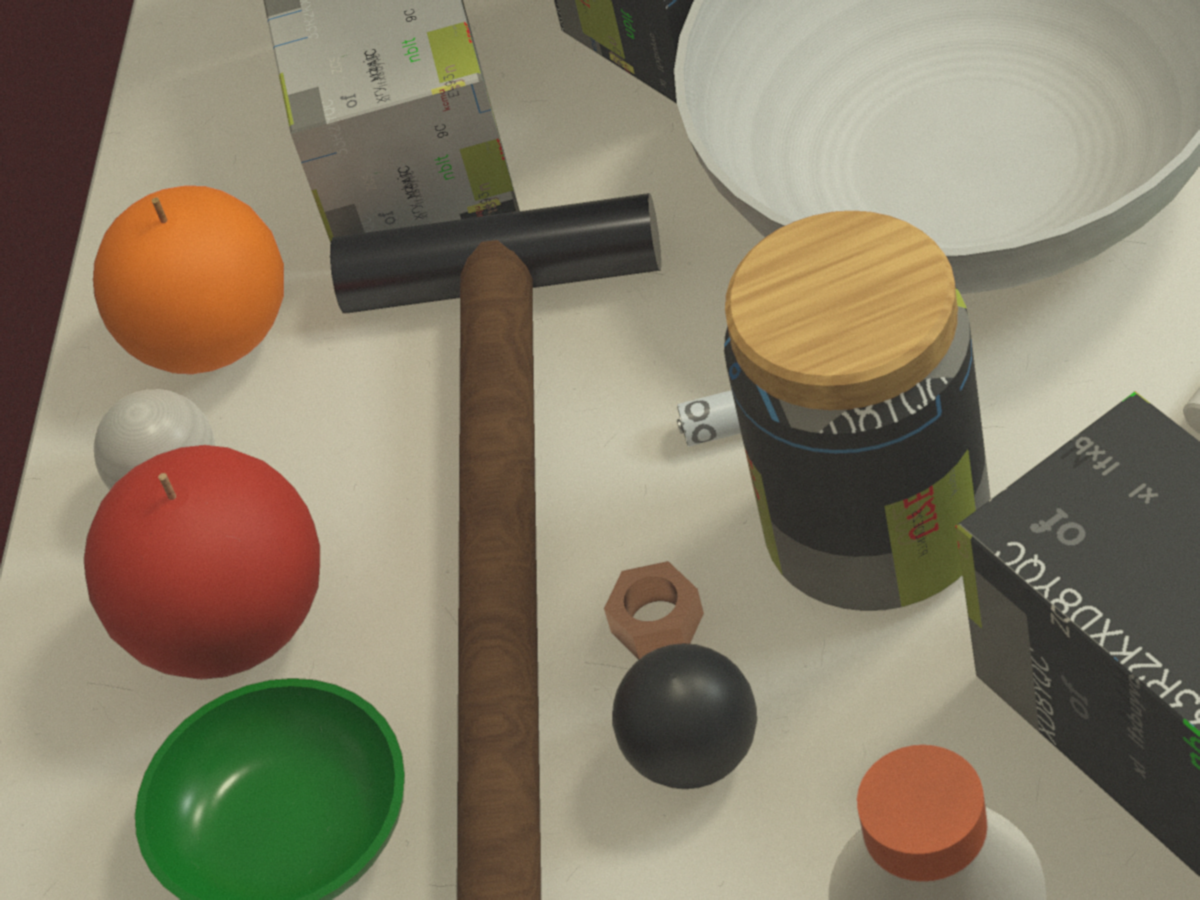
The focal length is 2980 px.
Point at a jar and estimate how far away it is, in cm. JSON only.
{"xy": [856, 407], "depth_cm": 83.7}
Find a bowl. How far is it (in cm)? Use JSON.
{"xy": [950, 119], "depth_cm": 103.3}
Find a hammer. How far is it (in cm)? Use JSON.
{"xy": [497, 482], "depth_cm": 94.1}
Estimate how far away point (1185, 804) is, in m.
0.82
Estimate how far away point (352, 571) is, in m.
0.96
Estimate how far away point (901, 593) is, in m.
0.90
